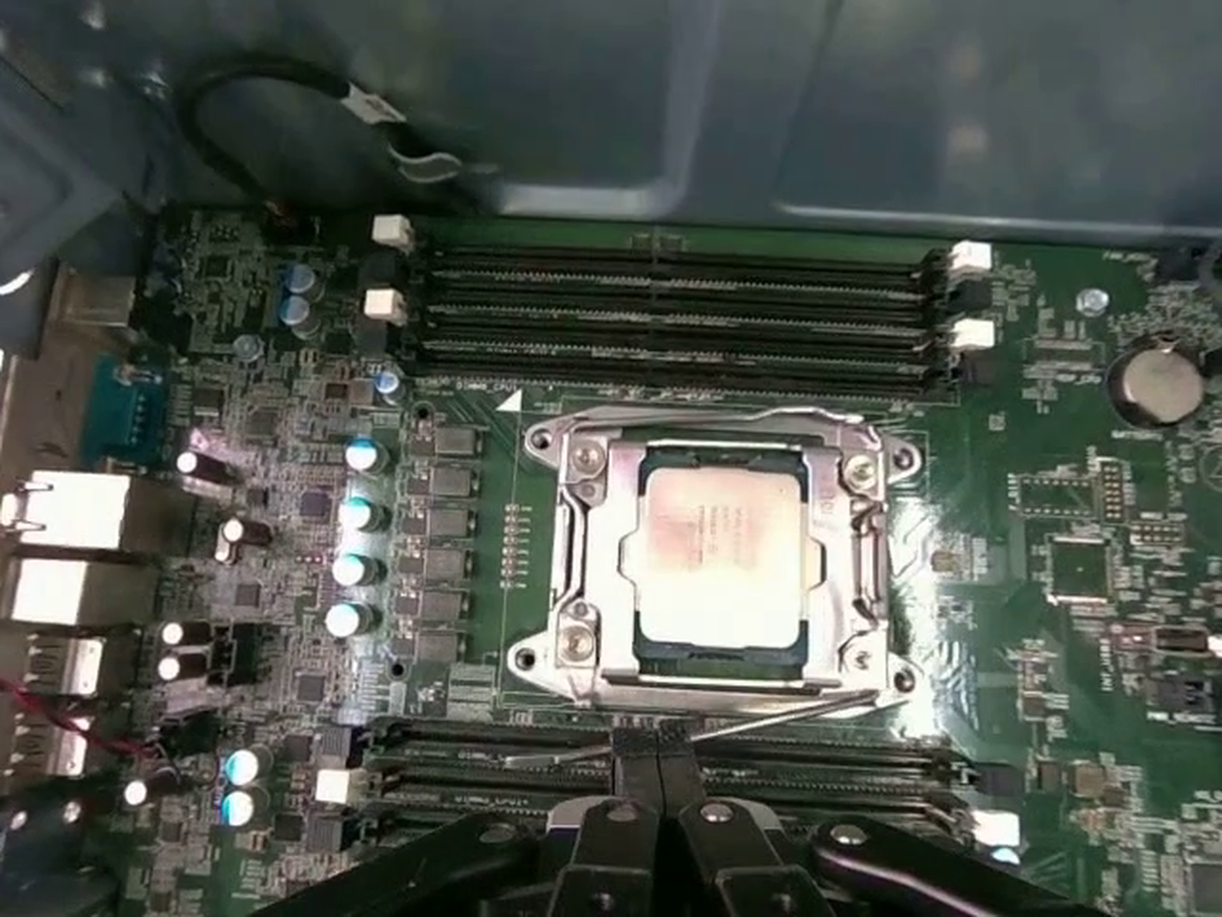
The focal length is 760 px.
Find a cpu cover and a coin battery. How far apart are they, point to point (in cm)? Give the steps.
Cpu cover: pixel (577, 554), depth ≈ 18.8 cm
Coin battery: pixel (1158, 381), depth ≈ 19.4 cm
Difference in the image plane ≈ 15.6 cm
Depth difference = 19.4 - 18.8 = 0.6 cm
Distance = √(difference in the image plane² + depth difference²) = √(15.6² + 0.6²) = 15.6 cm
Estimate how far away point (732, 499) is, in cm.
18.7
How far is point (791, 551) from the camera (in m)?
0.18
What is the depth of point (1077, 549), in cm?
19.3
